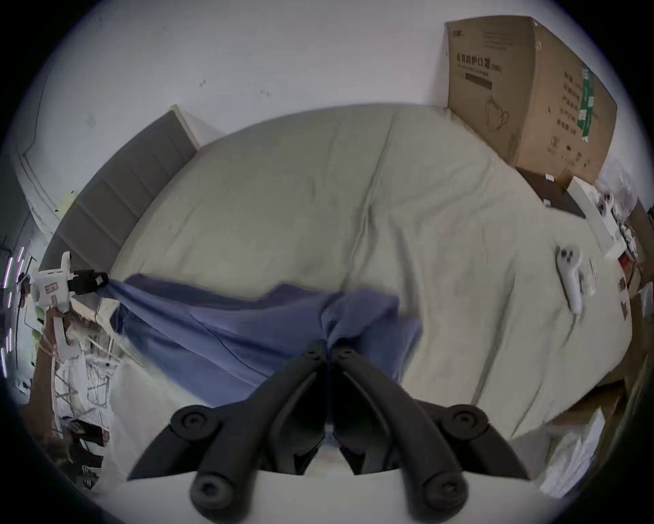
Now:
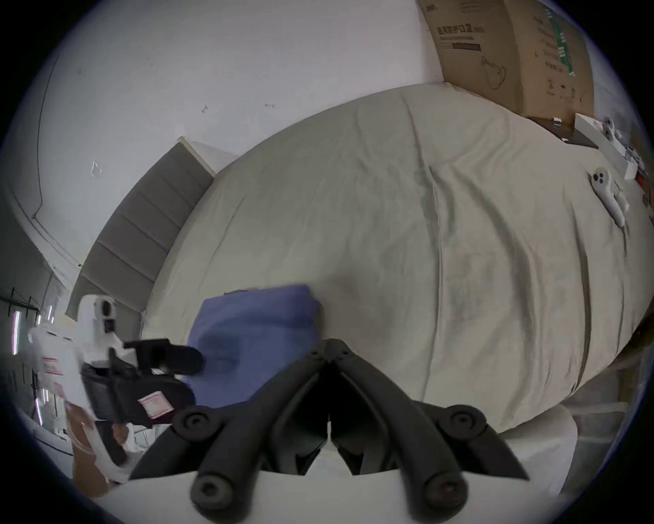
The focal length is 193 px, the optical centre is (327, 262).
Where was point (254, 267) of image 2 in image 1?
[198, 264]
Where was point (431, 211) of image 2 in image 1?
[349, 254]
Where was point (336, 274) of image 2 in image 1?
[252, 291]
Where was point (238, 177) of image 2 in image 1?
[214, 160]
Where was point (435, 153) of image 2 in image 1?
[385, 191]
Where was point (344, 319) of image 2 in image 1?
[248, 330]
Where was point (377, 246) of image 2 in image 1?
[290, 276]
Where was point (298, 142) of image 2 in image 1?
[276, 140]
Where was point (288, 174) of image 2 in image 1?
[252, 176]
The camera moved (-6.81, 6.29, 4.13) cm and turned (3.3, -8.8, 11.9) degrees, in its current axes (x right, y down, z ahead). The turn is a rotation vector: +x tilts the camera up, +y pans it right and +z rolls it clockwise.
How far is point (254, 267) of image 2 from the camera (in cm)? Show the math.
Same point in image 1: (198, 264)
Lens distortion: too large to triangulate
Depth by eye ≈ 32.8 cm
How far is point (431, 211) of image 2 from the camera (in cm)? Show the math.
Same point in image 1: (349, 254)
Lens distortion: too large to triangulate
Depth by eye ≈ 23.3 cm
